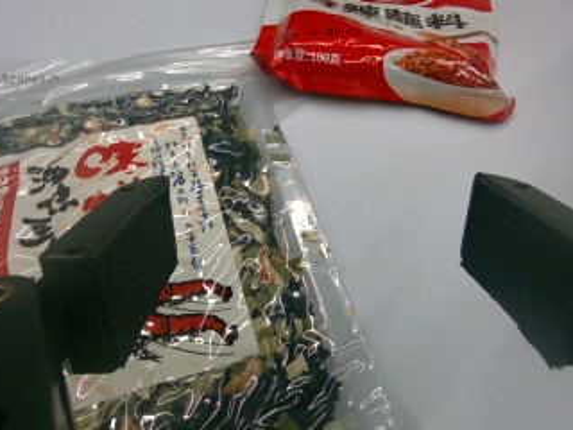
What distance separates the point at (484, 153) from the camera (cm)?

20.0

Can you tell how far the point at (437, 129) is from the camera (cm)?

20.9

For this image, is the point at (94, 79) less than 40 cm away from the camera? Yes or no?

yes

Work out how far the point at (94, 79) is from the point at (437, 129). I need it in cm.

18.9

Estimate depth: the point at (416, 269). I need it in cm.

16.3

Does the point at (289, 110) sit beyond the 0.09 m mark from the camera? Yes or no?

yes

